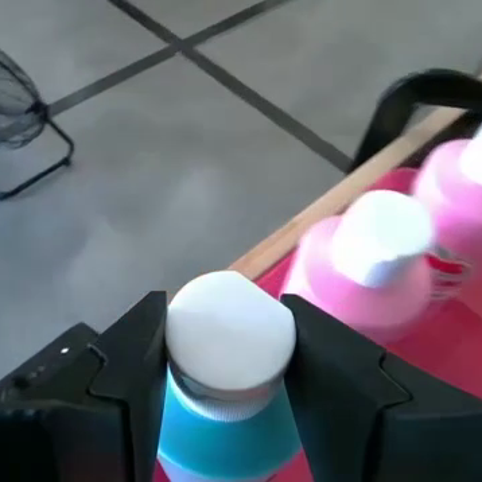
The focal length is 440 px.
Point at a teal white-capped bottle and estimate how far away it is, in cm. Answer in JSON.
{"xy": [228, 443], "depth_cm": 9.6}
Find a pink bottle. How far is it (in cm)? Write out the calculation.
Location: (360, 271)
Edge pixels: (313, 226), (429, 288)
Apparent size = √((429 - 313)² + (288 - 226)²) = 132 px
Real size ≈ 4.7 cm
Depth = focal length × real size / apparent size = 440 × 4.7 / 132 = 15.7 cm
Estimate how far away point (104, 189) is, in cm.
150.2
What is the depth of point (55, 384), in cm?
6.4
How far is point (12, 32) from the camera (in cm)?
207.2
